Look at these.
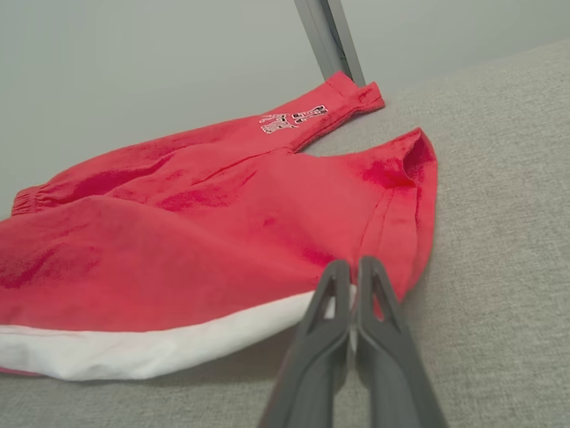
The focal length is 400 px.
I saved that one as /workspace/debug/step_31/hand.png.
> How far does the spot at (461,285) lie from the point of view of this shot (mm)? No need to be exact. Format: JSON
{"estimate_mm": 142}
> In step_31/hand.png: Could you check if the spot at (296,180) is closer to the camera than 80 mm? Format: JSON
{"estimate": false}
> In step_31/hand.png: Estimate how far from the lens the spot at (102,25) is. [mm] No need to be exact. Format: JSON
{"estimate_mm": 713}
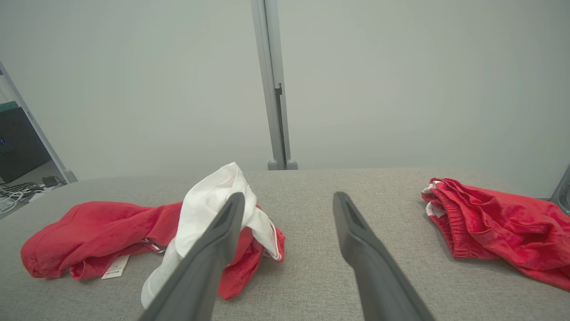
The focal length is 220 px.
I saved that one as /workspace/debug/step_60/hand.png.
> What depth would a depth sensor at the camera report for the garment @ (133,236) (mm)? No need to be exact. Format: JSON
{"estimate_mm": 268}
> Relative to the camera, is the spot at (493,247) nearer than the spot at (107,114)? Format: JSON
{"estimate": true}
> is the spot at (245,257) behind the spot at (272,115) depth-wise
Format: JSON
{"estimate": false}
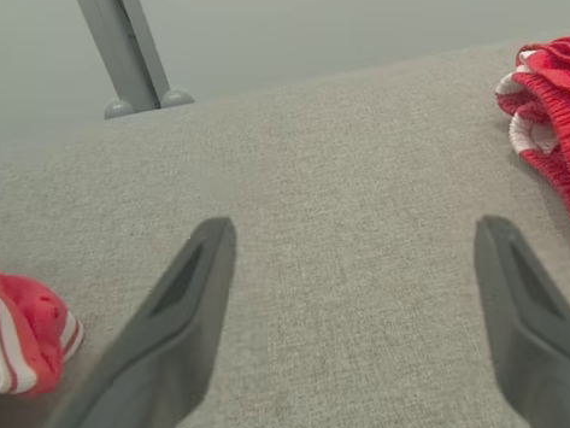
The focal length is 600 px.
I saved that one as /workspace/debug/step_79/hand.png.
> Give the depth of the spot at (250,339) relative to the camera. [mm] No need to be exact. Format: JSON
{"estimate_mm": 224}
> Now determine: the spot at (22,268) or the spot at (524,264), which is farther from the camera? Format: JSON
{"estimate": "spot at (22,268)"}
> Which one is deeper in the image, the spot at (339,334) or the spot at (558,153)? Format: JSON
{"estimate": "spot at (558,153)"}
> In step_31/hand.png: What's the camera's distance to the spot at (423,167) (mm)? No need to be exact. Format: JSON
{"estimate_mm": 205}
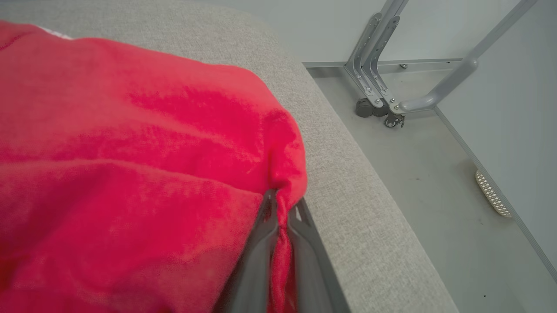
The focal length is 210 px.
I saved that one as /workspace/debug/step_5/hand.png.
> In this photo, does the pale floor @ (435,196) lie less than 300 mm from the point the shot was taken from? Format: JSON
{"estimate": false}
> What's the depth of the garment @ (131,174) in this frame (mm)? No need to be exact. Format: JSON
{"estimate_mm": 90}
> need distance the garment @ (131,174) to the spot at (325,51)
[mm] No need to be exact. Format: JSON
{"estimate_mm": 728}
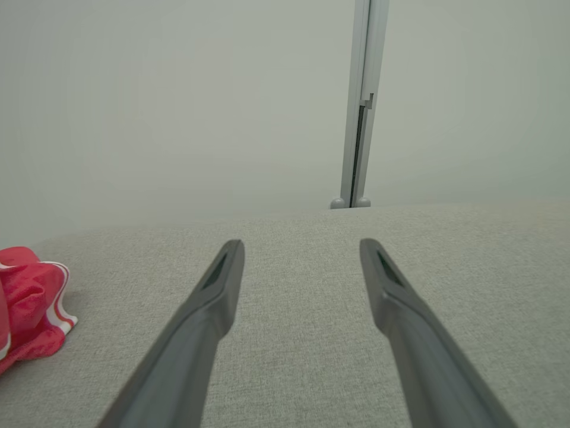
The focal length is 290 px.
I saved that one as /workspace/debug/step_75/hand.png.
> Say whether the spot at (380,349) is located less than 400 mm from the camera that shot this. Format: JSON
{"estimate": true}
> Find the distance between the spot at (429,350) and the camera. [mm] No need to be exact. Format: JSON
{"estimate_mm": 59}
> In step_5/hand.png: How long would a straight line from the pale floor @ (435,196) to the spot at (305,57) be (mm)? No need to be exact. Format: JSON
{"estimate_mm": 559}
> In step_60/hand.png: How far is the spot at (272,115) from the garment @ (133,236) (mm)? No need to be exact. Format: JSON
{"estimate_mm": 576}
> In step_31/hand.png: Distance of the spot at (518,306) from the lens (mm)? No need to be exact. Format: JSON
{"estimate_mm": 125}
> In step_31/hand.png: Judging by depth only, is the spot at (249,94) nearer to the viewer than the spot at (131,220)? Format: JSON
{"estimate": false}
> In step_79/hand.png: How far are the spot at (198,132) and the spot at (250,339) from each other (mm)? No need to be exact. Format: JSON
{"estimate_mm": 184}
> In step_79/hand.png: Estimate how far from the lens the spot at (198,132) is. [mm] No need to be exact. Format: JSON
{"estimate_mm": 374}
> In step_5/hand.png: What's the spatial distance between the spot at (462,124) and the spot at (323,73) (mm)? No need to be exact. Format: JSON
{"estimate_mm": 464}
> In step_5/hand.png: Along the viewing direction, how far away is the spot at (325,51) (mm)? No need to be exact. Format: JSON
{"estimate_mm": 668}
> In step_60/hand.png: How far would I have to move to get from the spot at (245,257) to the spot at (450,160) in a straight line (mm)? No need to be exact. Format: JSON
{"estimate_mm": 798}
